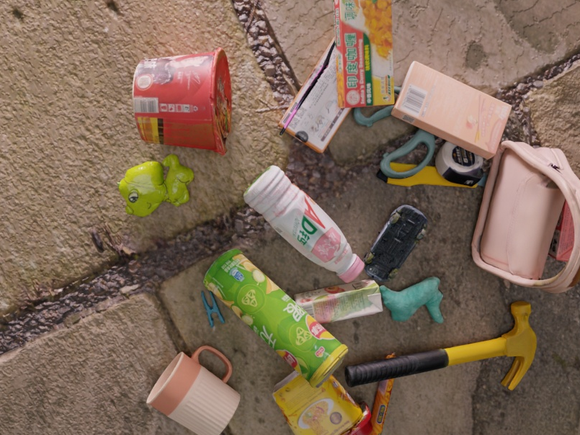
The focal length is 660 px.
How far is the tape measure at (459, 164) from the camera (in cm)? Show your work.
Edge pixels: (436, 154), (482, 176)
Real size ≈ 7.4 cm
Size in the image = sqrt((482 - 436)^2 + (176 - 154)^2) = 51 px
Distance = focal length * real size / size in the image = 660 * 7.4 / 51 = 95.8 cm
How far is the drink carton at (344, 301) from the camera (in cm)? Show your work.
Edge pixels: (296, 303), (379, 286)
Real size ≈ 12.2 cm
Size in the image = sqrt((379 - 296)^2 + (303 - 286)^2) = 85 px
Distance = focal length * real size / size in the image = 660 * 12.2 / 85 = 94.7 cm
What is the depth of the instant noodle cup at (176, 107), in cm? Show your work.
Edge pixels: (219, 48), (219, 154)
Real size ≈ 14.0 cm
Size in the image = 154 - 48 = 106 px
Distance = focal length * real size / size in the image = 660 * 14.0 / 106 = 87.2 cm
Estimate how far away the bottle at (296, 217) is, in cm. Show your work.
Edge pixels: (255, 180), (357, 277)
Real size ≈ 20.0 cm
Size in the image = sqrt((357 - 255)^2 + (277 - 180)^2) = 141 px
Distance = focal length * real size / size in the image = 660 * 20.0 / 141 = 93.6 cm
